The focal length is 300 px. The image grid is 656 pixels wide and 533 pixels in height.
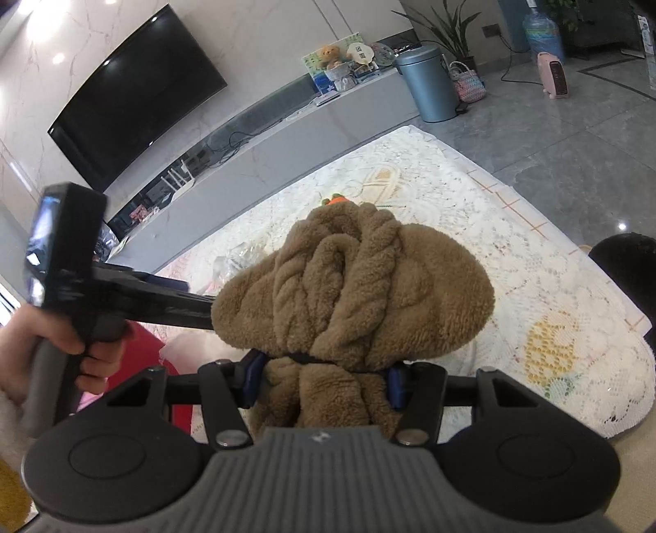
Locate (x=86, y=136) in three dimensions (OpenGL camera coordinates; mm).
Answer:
(-1514, 893, -1378)

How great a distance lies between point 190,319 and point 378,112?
1.645 metres

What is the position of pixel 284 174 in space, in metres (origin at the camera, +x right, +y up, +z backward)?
(-0.219, 0.574, -1.673)

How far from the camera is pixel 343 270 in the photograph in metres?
0.106

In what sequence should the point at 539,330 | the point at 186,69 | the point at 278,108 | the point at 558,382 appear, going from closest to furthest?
the point at 558,382
the point at 539,330
the point at 186,69
the point at 278,108

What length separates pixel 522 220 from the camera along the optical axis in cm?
25.4

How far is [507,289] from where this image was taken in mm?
224

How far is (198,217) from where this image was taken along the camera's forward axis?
1.759m

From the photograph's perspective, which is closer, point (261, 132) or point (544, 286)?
point (544, 286)

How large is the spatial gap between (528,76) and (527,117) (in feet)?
2.280

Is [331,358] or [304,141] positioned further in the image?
[304,141]

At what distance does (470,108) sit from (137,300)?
1701mm

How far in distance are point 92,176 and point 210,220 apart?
955 mm

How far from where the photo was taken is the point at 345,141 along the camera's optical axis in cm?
158.9

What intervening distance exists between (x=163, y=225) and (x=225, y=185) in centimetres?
49.7

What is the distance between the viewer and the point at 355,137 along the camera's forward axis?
1578 mm

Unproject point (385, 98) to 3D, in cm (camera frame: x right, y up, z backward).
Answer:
(33.5, 95.8, -144.1)

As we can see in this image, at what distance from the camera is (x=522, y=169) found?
0.851 meters

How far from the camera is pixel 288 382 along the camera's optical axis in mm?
97

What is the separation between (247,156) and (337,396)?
66.64 inches

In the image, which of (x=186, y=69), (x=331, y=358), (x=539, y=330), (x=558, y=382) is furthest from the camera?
(x=186, y=69)

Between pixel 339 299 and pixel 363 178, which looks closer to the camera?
pixel 339 299

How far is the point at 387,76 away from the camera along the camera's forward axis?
4.481ft
